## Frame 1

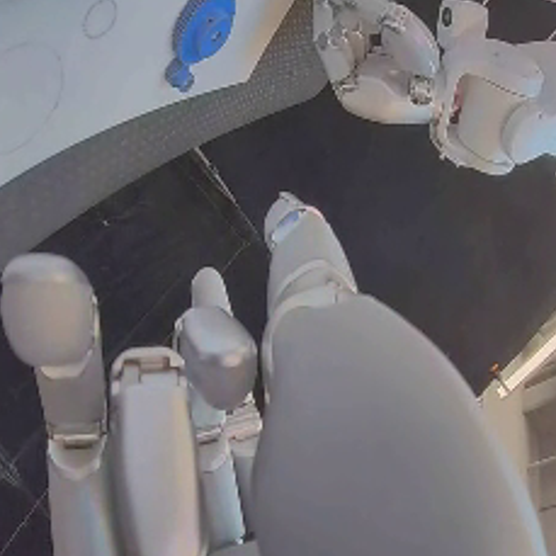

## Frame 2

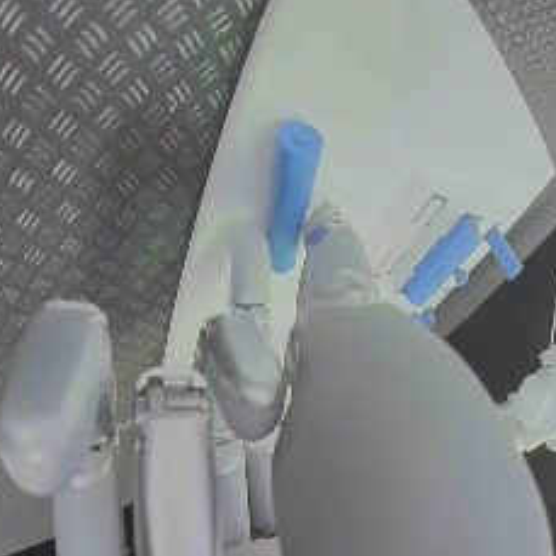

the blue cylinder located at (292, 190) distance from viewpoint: 11.5 cm
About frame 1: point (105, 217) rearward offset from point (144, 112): 56.7 cm
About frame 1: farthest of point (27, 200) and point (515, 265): point (515, 265)
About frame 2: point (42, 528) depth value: 24.9 cm
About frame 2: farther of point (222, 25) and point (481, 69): point (481, 69)
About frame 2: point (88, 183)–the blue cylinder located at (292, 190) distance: 6.7 cm
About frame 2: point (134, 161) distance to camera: 9.5 cm
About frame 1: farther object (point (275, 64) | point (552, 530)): point (552, 530)
